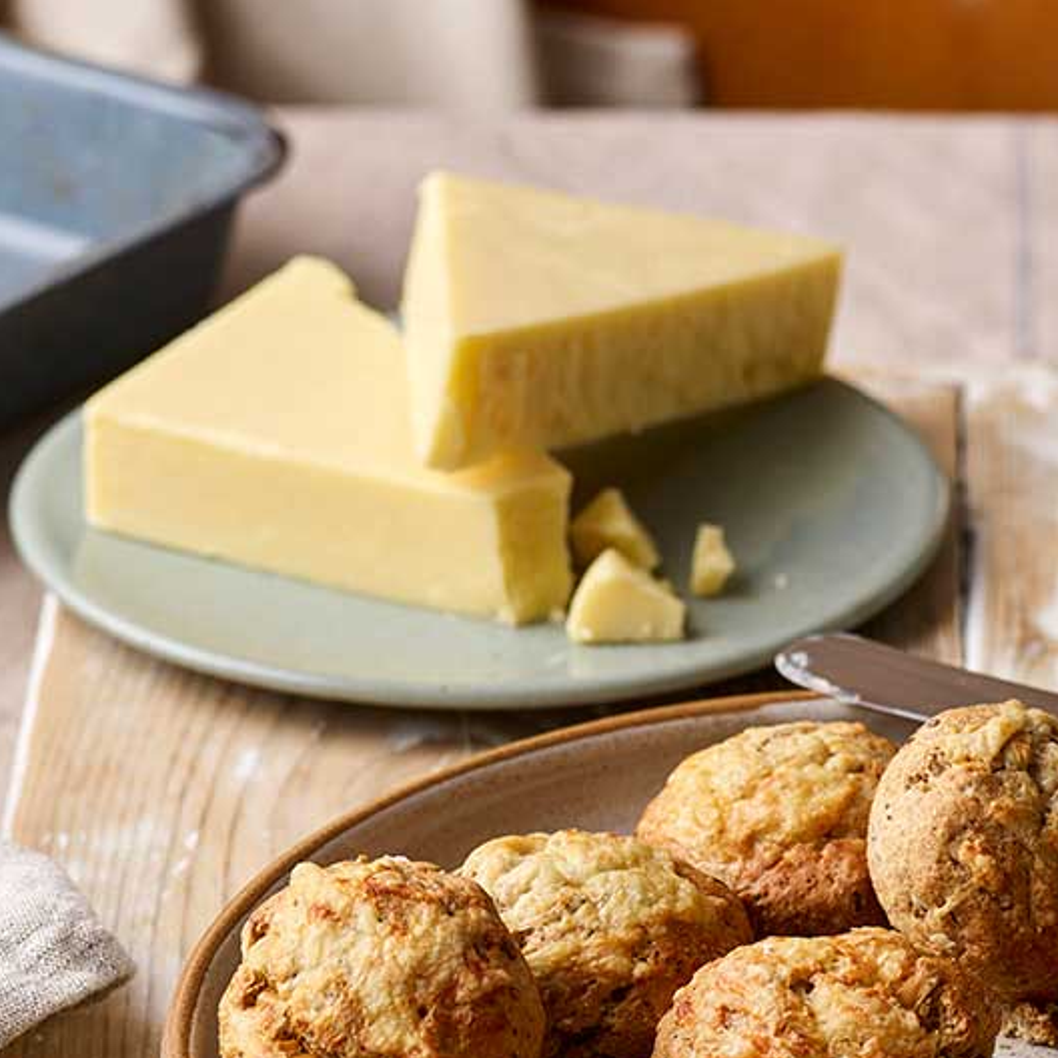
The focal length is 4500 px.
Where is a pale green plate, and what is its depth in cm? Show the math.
Pixel: (730, 469)
Edges: (49, 588), (944, 515)
Apparent size = sqrt((944 - 49)^2 + (588 - 515)^2) = 898 px
Actual size: about 21.9 cm
Distance = focal length * actual size / apparent size = 4500 * 21.9 / 898 = 109.7 cm
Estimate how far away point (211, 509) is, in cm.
109.8
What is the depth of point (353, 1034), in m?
0.854
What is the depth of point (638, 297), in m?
1.119
